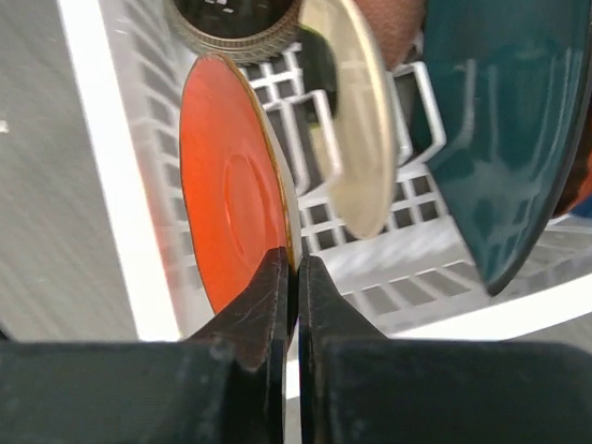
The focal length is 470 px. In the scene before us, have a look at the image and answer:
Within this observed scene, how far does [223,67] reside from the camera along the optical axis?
0.506 feet

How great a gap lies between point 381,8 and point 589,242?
174 mm

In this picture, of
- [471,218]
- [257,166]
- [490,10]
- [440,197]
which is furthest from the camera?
[440,197]

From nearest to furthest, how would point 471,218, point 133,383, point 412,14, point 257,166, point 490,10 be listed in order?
point 133,383 → point 257,166 → point 490,10 → point 471,218 → point 412,14

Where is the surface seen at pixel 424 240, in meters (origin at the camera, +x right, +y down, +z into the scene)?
(0.096, 0.014, 0.346)

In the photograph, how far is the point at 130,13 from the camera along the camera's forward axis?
0.27 meters

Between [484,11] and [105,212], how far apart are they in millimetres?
300

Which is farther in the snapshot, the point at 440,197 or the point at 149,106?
the point at 440,197

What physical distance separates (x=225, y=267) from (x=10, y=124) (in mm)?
284

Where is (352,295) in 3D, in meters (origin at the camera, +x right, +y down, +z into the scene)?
(0.039, 0.050, 0.319)

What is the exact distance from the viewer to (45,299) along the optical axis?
0.37 metres

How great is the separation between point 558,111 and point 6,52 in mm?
408

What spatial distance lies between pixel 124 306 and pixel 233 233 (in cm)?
21.0

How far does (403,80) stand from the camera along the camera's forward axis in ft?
1.09

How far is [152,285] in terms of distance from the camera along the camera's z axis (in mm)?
218

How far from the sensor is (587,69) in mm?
148

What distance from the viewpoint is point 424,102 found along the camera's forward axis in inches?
12.29

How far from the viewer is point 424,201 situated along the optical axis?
1.142 feet

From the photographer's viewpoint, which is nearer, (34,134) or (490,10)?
(490,10)

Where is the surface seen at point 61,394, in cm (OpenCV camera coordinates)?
(-1.6, 1.2, 3.2)

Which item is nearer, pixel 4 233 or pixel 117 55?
pixel 117 55

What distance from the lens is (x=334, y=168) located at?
311 mm

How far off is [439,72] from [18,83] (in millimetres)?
330
